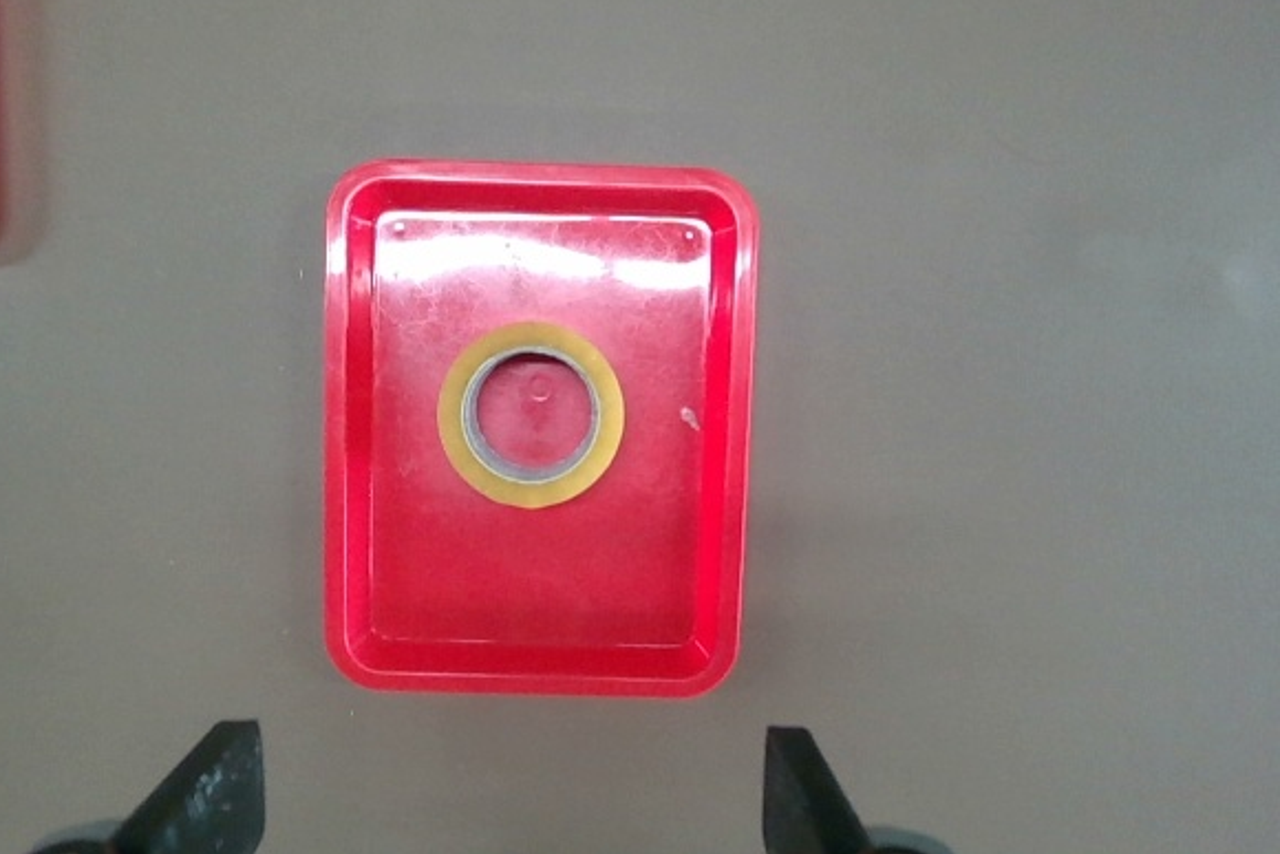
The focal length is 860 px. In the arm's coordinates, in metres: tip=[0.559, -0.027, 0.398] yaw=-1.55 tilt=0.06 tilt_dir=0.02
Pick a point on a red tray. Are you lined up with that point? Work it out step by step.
Red tray: pixel (517, 577)
Going straight down, the gripper lands at: (556, 500)
Gap right in the image ≈ -0.028 m
Gap up in the image ≈ -0.057 m
Image right, in the arm's axes = (cos(yaw), sin(yaw)) = (cos(-1.55), sin(-1.55)) = (0.021, -1.000)
Image up, in the arm's axes = (-sin(yaw), cos(yaw)) = (1.000, 0.021)
Move = gap right · image right + gap up · image up = -0.028 · (0.021, -1.000) + (-0.057) · (1.000, 0.021) = (-0.058, 0.027) m
Target = tip + move = (0.559, -0.027) + (-0.058, 0.027) = (0.501, 0.000) m
Distance to move = √((-0.058)² + 0.027²) = 0.064 m
Lined up (within 0.02 m)? 0.064 ≥ 0.02, so no
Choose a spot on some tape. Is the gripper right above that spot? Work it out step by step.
Tape: pixel (508, 482)
Going straight down, the gripper lands at: (556, 500)
Gap right in the image ≈ -0.029 m
Gap up in the image ≈ 0.012 m
Image right, in the arm's axes = (cos(yaw), sin(yaw)) = (cos(-1.55), sin(-1.55)) = (0.021, -1.000)
Image up, in the arm's axes = (-sin(yaw), cos(yaw)) = (1.000, 0.021)
Move = gap right · image right + gap up · image up = -0.029 · (0.021, -1.000) + 0.012 · (1.000, 0.021) = (0.011, 0.029) m
Target = tip + move = (0.559, -0.027) + (0.011, 0.029) = (0.570, 0.002) m
Distance to move = √(0.011² + 0.029²) = 0.031 m
Lined up (within 0.02 m)? 0.031 ≥ 0.02, so no
